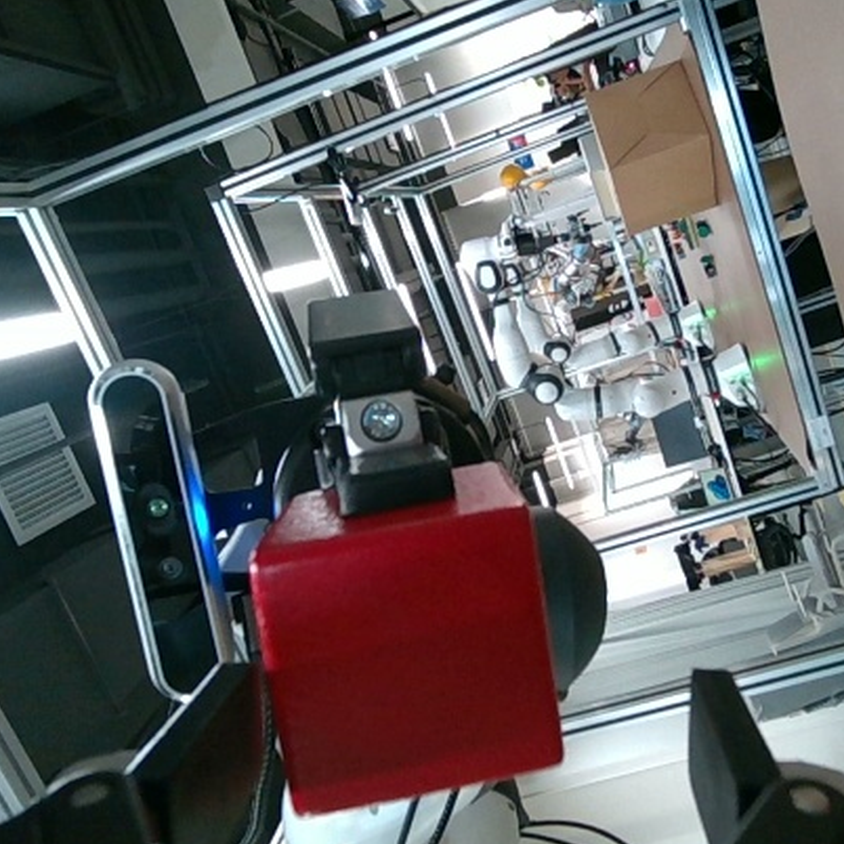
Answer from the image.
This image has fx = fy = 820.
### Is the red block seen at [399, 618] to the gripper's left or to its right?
left

